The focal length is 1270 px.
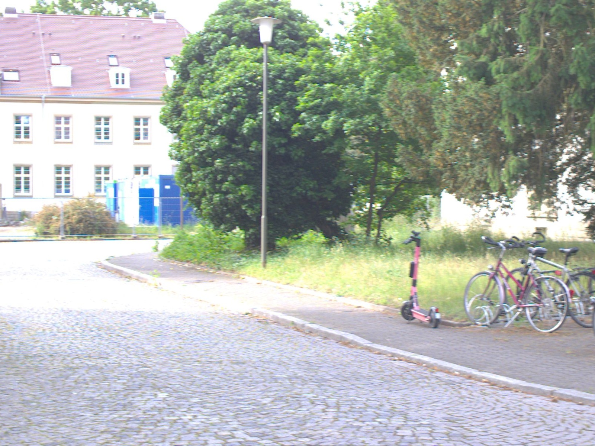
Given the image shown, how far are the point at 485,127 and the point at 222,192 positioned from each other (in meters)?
9.56

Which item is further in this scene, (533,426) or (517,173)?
(517,173)

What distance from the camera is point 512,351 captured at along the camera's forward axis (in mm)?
13797

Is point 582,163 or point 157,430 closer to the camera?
point 157,430

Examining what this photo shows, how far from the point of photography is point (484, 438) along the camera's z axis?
8.63 metres

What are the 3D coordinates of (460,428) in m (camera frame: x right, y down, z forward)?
(1.14, 1.43, 8.93)

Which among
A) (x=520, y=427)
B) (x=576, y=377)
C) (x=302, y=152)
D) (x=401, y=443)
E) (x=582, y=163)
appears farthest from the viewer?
(x=302, y=152)

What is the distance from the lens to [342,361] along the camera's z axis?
1294 cm

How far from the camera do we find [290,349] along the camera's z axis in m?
13.9

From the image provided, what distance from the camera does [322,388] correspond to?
36.0ft

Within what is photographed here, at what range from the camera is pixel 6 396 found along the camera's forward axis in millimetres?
10455

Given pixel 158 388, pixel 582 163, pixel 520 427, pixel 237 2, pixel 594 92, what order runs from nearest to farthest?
pixel 520 427, pixel 158 388, pixel 594 92, pixel 582 163, pixel 237 2

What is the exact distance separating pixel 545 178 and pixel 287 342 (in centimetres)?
871

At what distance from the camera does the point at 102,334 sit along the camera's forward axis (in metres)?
15.5

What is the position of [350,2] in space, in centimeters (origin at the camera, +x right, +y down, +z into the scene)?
(128, -533, 3089)

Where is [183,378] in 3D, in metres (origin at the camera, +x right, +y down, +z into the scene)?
(-1.01, 1.38, 11.34)

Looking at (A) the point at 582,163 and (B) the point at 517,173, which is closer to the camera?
(B) the point at 517,173

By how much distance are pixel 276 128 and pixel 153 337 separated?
41.0 ft

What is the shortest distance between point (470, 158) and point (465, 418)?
1736cm

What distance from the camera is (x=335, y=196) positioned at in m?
31.9

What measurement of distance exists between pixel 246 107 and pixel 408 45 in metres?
4.24

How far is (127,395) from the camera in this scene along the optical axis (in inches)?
403

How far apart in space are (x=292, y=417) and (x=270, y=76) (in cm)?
2089
